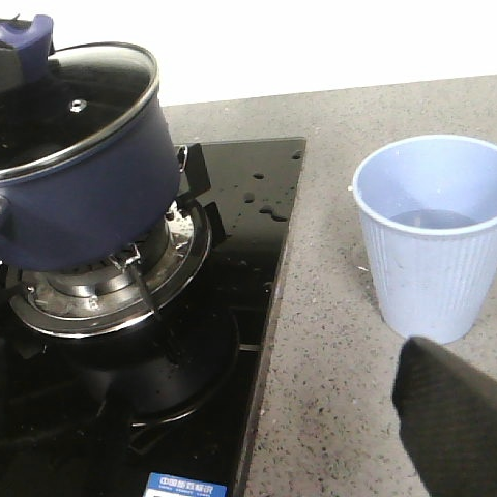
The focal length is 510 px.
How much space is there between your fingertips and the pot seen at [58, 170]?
around 8.2 in
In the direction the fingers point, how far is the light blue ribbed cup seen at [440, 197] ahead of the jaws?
around 7.6 in
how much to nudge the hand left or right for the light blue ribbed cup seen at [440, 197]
right: 5.5 in
